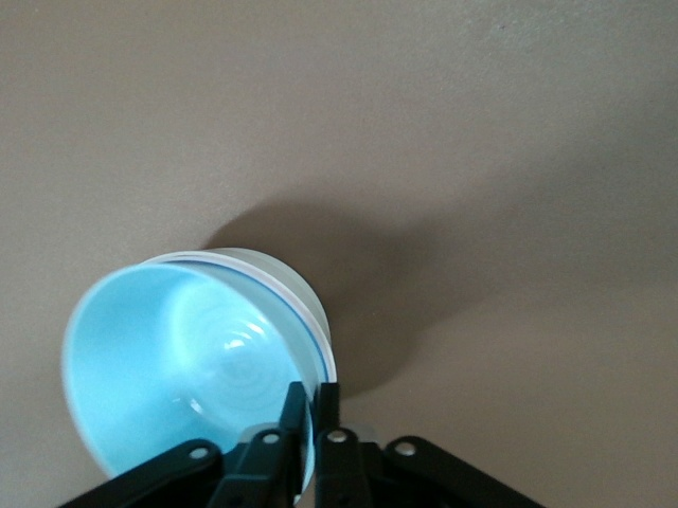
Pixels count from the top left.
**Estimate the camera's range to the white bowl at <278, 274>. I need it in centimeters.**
19 cm

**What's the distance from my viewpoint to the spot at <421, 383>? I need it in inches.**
9 in

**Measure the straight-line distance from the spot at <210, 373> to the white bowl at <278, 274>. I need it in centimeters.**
6 cm

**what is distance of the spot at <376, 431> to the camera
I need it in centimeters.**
23 cm

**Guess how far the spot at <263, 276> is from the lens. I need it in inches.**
7 in

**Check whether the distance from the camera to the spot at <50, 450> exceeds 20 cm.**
yes

